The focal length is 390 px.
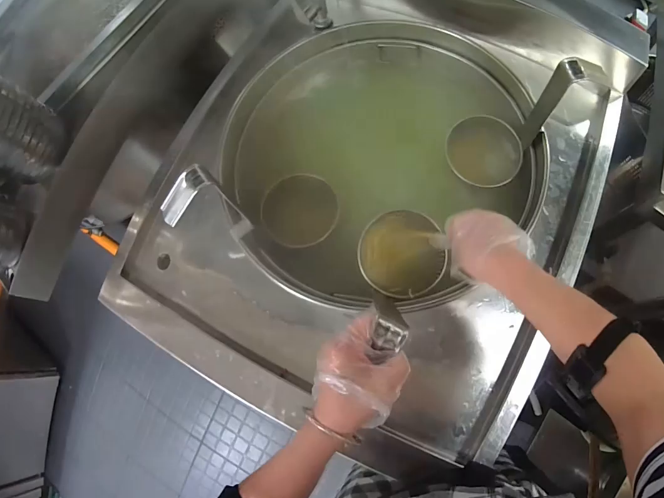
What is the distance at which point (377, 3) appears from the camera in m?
0.69

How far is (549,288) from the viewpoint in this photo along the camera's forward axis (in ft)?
1.02

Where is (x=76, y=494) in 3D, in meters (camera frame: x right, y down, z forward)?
(-1.120, 0.971, 1.106)

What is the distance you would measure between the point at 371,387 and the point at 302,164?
45.0 cm

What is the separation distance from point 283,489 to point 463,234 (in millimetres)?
316

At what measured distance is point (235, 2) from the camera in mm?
805

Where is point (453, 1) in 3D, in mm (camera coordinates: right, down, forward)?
(203, -458, 574)

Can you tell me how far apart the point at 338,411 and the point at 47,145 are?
2.252ft

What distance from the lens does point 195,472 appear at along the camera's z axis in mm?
1182

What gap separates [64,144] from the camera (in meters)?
0.61

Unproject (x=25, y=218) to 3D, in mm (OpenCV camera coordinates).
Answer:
(-616, -79, 590)

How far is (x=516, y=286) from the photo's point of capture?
1.113 ft

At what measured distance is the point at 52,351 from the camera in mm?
1274

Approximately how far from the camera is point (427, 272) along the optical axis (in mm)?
572

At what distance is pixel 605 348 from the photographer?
24.9 centimetres
